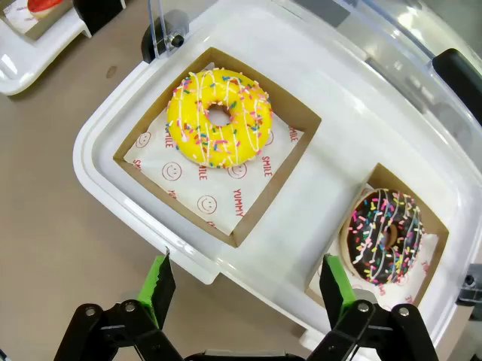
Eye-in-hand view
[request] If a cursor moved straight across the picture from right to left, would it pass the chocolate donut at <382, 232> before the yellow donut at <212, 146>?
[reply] Yes
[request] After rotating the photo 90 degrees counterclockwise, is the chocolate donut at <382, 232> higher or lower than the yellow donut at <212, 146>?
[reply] Higher
